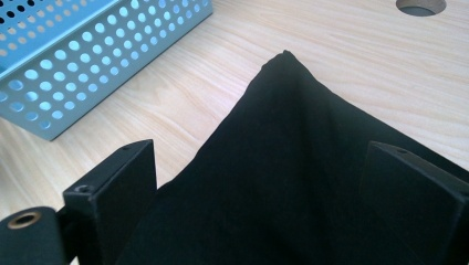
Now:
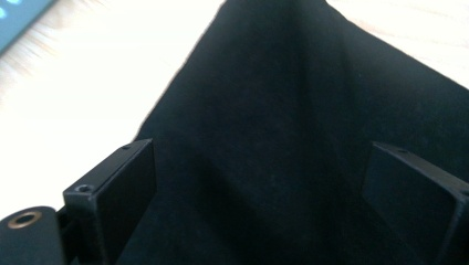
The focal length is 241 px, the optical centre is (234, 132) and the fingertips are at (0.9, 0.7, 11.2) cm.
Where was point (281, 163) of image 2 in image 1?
[291, 172]
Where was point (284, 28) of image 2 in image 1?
[292, 95]
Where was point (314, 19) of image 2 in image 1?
[311, 90]
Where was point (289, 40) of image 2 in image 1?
[294, 101]
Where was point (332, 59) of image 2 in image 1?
[322, 113]
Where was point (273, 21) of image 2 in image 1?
[285, 91]
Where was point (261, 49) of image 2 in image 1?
[278, 106]
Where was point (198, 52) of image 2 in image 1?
[238, 107]
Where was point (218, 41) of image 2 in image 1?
[252, 101]
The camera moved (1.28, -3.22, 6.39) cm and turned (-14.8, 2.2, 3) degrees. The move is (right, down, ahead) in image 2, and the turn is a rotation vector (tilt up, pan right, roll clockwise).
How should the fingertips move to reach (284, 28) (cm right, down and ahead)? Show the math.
In image 1: (292, 95)
Lens distortion: small
With the camera's turn undone = (292, 95) rotated by (14.8, -2.2, -3) degrees = (283, 25)
Parallax in y = 25 - 28 = -3 px, too small to triangulate
Estimated depth: about 12.7 cm
Right of the camera = (x - centre x) * depth / focal length = (284 - 234) * 12.7 / 241 = 2.6 cm
Down from the camera = (y - centre y) * depth / focal length = (28 - 132) * 12.7 / 241 = -5.5 cm
Offset = (right, down, depth) - fingertips = (2.6, -5.5, 12.7) - (0.9, 0.7, 11.2) = (1.7, -6.2, 1.5) cm
Is that point where the fingertips would close? no
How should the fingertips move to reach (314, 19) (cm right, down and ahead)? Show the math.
In image 1: (311, 90)
Lens distortion: small
With the camera's turn undone = (311, 90) rotated by (14.8, -2.2, -3) degrees = (303, 18)
Parallax in x = 303 - 314 = -11 px
Pixels from centre = 303 - 234 = 69 px
Depth = (focal length * move right - pixels from centre * move ahead) / parallax = (241 * 1.28 - 69 * 6.39) / (-11) = (308.48 - 440.91) / (-11) = -132.43 / (-11) = 12.0 cm
Right of the camera = (x - centre x) * depth / focal length = (314 - 234) * 12.0 / 241 = 4.0 cm
Down from the camera = (y - centre y) * depth / focal length = (19 - 132) * 12.0 / 241 = -5.6 cm
Offset = (right, down, depth) - fingertips = (4.0, -5.6, 12.0) - (0.9, 0.7, 11.2) = (3.1, -6.3, 0.8) cm
Is that point where the fingertips would close? no
